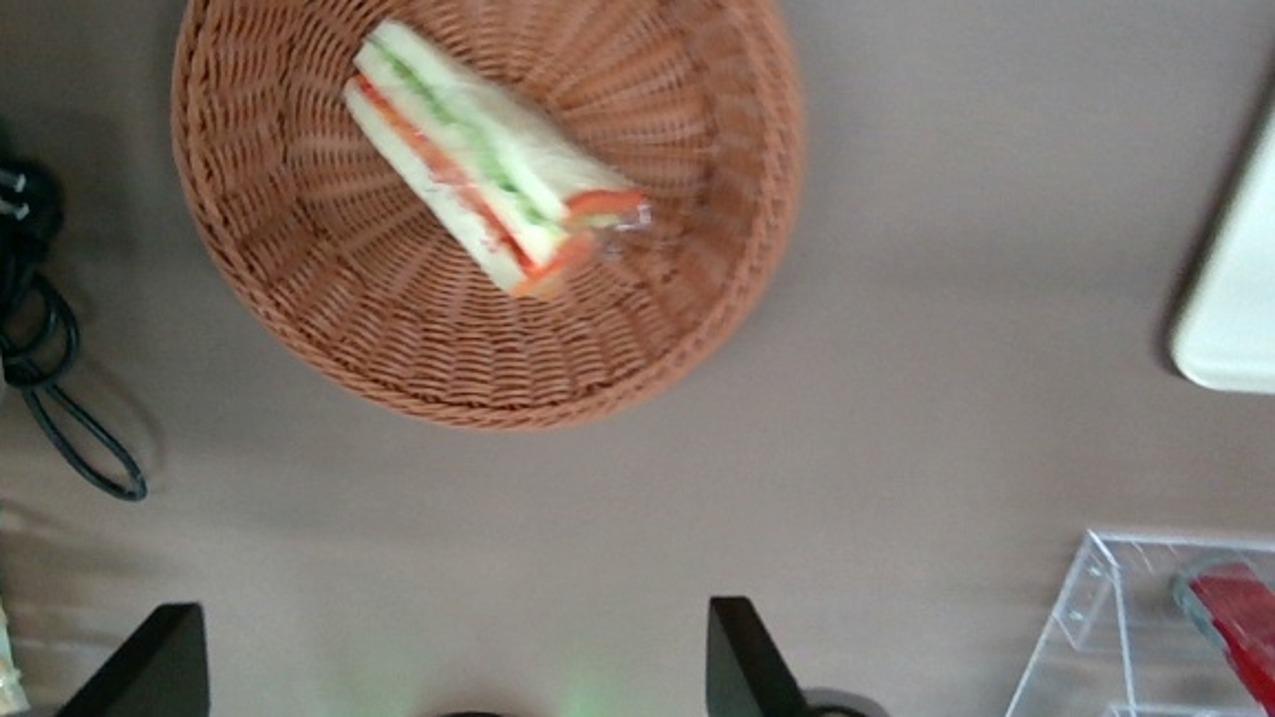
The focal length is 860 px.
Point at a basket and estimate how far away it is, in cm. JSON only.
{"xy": [283, 294], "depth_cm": 44.8}
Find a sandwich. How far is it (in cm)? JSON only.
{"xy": [493, 162], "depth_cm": 35.4}
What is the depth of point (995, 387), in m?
0.509
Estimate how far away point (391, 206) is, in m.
0.452
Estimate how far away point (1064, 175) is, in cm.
44.7
